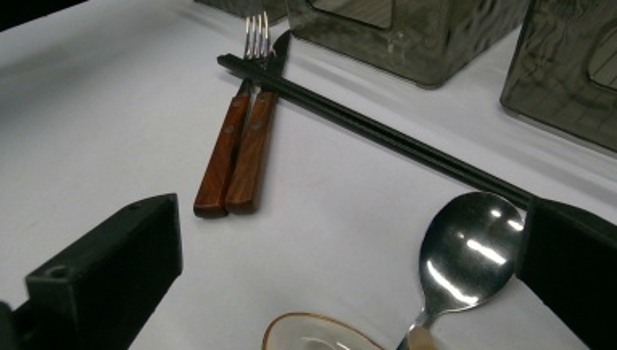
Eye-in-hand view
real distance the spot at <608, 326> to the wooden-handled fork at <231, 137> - 184 millimetres.
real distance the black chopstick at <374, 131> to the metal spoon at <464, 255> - 89 millimetres.
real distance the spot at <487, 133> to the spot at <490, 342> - 114 millimetres.
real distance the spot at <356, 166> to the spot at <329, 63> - 112 millimetres.
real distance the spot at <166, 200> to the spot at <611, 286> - 93 millimetres.
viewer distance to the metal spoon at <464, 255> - 136 millimetres.
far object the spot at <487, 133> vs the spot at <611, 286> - The spot at <487, 133>.
